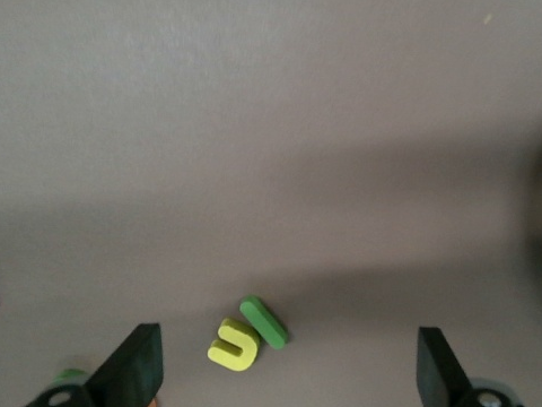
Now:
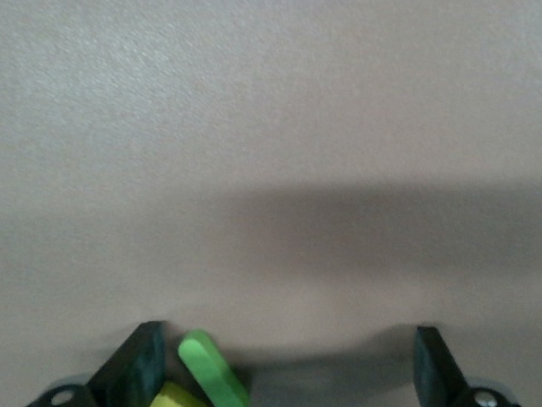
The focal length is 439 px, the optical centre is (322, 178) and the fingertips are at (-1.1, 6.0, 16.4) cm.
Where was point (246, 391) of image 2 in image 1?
[285, 331]
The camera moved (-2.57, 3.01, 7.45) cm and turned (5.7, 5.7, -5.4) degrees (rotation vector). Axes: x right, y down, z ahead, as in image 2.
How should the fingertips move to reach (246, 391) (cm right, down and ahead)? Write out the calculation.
In image 1: (285, 331)
Lens distortion: small
With the camera's turn undone = (285, 331) rotated by (-5.7, -5.7, 5.4) degrees = (221, 378)
Parallax in x = 221 − 246 = -25 px
Pixels from centre = 221 − 322 = -101 px
Depth = (focal length × move right − pixels from centre × move ahead) / parallax = (439 × (-2.57) − (-101) × 7.45) / (-25) = (-1128.23 − (-752.45)) / (-25) = -375.78 / (-25) = 15.0 cm
Right of the camera = (x − centre x) × depth / focal length = (246 − 322) × 15.0 / 439 = -2.6 cm
Down from the camera = (y − centre y) × depth / focal length = (391 − 178) × 15.0 / 439 = 7.3 cm
Offset = (right, down, depth) − fingertips = (-2.6, 7.3, 15.0) − (-1.1, 6.0, 16.4) = (-1.5, 1.3, -1.4) cm
Between the fingers? maybe
